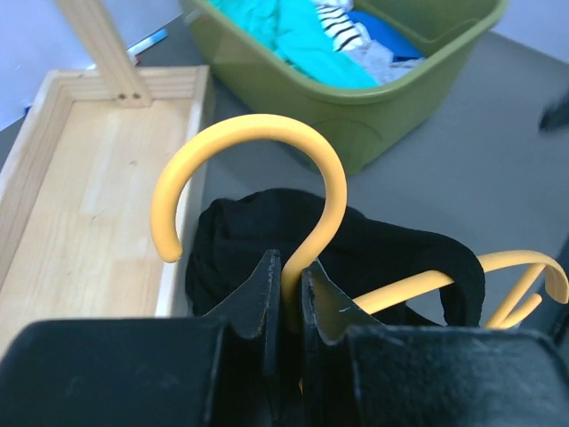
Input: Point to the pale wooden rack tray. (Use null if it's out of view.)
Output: x=80, y=205
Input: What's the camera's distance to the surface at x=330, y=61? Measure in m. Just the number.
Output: 0.416
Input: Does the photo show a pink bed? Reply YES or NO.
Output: NO.
